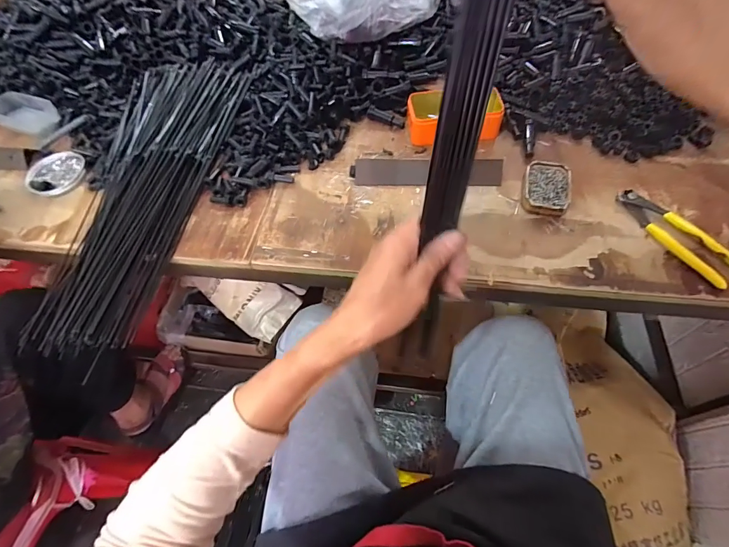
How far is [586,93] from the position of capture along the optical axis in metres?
0.600

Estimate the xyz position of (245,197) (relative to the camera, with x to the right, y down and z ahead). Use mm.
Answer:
(-181, -115, 574)

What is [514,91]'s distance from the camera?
0.629m

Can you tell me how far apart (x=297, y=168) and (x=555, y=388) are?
0.490m

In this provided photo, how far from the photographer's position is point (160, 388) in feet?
3.113

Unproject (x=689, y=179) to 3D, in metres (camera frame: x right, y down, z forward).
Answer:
(0.446, -0.130, 0.518)

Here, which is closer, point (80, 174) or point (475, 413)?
point (475, 413)

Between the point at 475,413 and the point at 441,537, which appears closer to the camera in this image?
the point at 441,537

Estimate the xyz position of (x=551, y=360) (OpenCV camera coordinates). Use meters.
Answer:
(0.255, 0.118, 0.515)

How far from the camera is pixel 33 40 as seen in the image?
733mm

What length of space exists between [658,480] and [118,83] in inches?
53.04

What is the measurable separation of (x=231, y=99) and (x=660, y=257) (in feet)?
2.264

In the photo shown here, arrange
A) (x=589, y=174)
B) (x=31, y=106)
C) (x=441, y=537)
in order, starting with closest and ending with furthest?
(x=441, y=537)
(x=589, y=174)
(x=31, y=106)

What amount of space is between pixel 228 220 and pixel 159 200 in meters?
0.103

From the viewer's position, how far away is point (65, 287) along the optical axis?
0.487m

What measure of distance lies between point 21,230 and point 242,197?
329 millimetres

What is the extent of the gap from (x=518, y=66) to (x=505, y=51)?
0.154ft

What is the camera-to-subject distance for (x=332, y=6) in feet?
2.137

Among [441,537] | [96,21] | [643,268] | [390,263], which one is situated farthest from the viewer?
[96,21]

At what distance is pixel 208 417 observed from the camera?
302 millimetres

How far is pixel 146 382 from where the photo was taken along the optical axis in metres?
0.938

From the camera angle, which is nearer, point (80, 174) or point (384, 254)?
point (384, 254)

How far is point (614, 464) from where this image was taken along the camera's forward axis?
834mm
